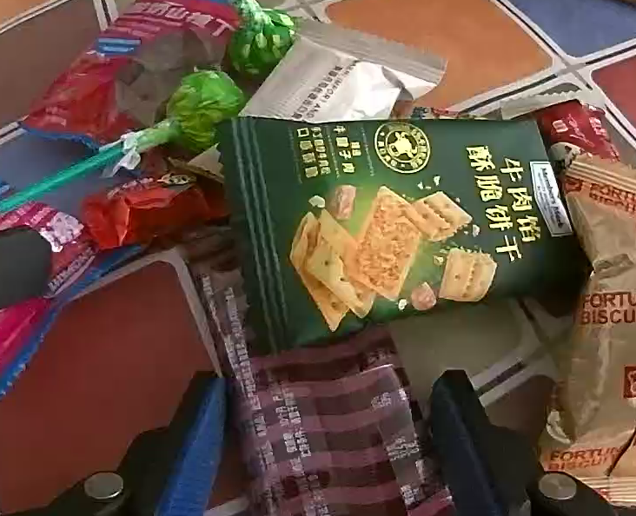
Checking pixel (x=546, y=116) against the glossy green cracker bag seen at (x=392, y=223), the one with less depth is the glossy green cracker bag seen at (x=392, y=223).
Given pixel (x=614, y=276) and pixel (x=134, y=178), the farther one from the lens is pixel (x=134, y=178).
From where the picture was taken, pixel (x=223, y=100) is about 14.2 centimeters away.
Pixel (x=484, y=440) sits 8.9 centimeters from the camera.
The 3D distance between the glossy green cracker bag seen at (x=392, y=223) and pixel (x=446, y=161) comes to 2.3 centimeters.
